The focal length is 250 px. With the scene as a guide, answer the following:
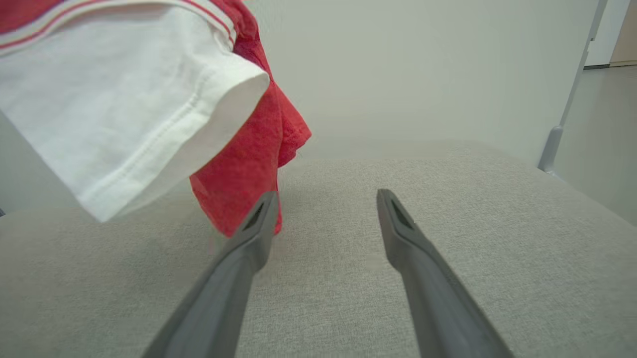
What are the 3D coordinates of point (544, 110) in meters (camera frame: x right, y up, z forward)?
(0.716, 0.213, 0.754)

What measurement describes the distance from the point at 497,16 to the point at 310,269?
795 millimetres

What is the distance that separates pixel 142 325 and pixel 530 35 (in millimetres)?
1001

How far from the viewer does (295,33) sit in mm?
627

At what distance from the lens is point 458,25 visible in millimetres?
631

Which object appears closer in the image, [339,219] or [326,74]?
[339,219]

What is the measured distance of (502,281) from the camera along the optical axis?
0.716 ft

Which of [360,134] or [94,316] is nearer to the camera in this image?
[94,316]

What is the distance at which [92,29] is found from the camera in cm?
12.8

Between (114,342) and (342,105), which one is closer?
(114,342)

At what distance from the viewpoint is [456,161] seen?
40.8cm

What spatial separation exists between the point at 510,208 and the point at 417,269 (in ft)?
1.00

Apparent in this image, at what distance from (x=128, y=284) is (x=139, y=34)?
253mm

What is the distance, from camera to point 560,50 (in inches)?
26.16

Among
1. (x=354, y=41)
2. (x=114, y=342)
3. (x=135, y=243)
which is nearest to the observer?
(x=114, y=342)

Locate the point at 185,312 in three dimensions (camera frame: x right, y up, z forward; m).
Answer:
(-0.032, -0.033, 0.059)

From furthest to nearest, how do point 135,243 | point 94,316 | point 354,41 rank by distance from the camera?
point 354,41 > point 135,243 > point 94,316

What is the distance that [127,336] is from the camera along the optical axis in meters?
0.21

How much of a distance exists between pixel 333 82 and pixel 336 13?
6.51 inches

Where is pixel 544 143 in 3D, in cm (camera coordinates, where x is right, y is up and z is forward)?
(76.7, 11.5, 81.2)

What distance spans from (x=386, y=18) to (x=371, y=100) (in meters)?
0.21

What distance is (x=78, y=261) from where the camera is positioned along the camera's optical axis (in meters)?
0.30

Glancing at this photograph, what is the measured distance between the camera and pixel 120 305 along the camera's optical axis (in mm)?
237
